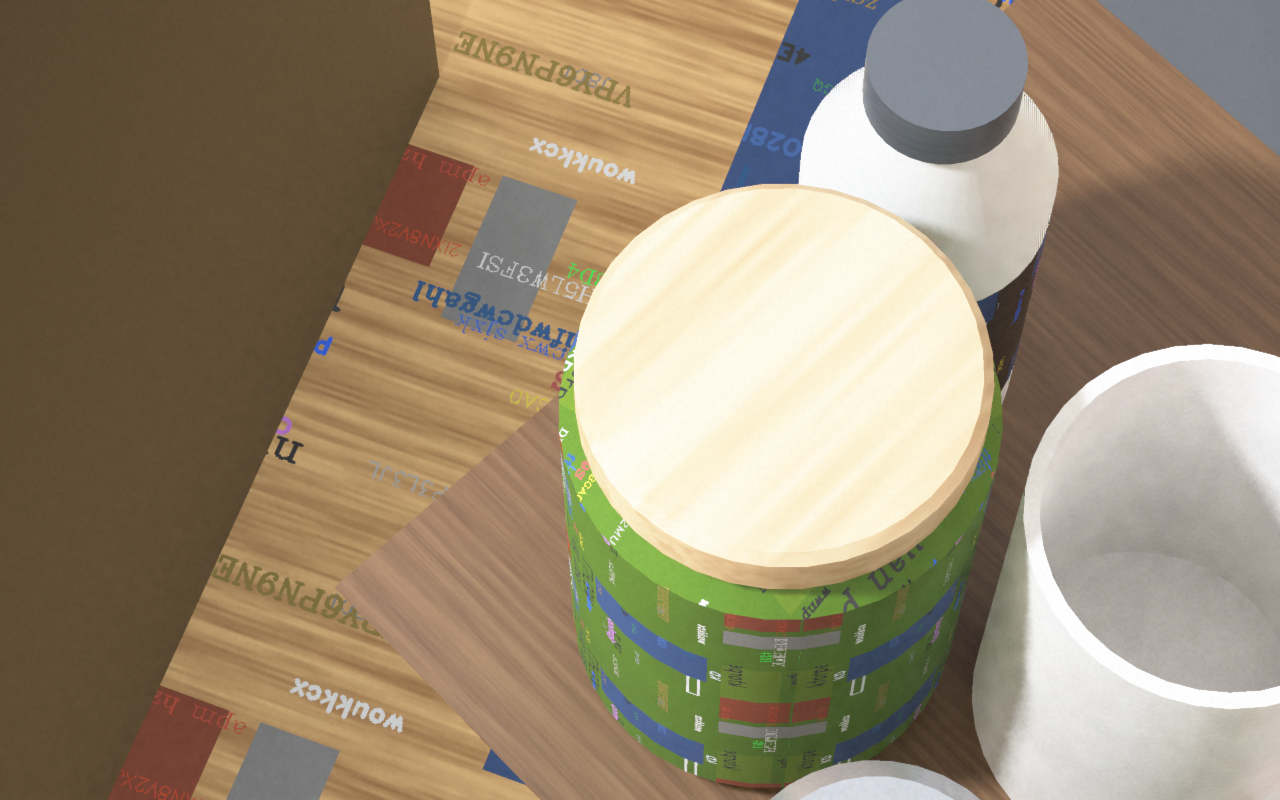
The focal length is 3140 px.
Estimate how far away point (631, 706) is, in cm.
64.5
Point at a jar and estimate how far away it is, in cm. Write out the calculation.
Position in the image: (774, 479)
Edges: (563, 485), (991, 485)
Apparent size = 991 - 563 = 428 px
True size ~ 7.8 cm
Distance = focal length * true size / apparent size = 3140 * 7.8 / 428 = 57.2 cm
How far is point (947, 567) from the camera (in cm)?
57.8
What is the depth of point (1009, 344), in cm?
66.0
